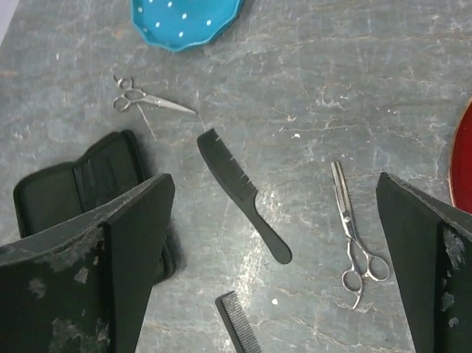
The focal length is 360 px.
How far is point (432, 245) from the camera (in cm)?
9.8
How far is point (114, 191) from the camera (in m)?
0.519
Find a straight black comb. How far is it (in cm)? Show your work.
Position in the image: (239, 325)
Opposite edges: (227, 330), (248, 321)
Size in pixels = sqrt((248 - 227)^2 + (330 - 321)^2) = 23 px
True size ≈ 2.8 cm
Distance = focal length * true size / size in pixels = 360 * 2.8 / 23 = 43.8 cm
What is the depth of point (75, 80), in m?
0.597
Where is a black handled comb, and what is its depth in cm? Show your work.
Position in the image: (242, 194)
Opposite edges: (201, 134), (290, 261)
Size in pixels = sqrt((290 - 201)^2 + (261 - 134)^2) = 155 px
True size ≈ 20.6 cm
Distance = focal length * true size / size in pixels = 360 * 20.6 / 155 = 47.8 cm
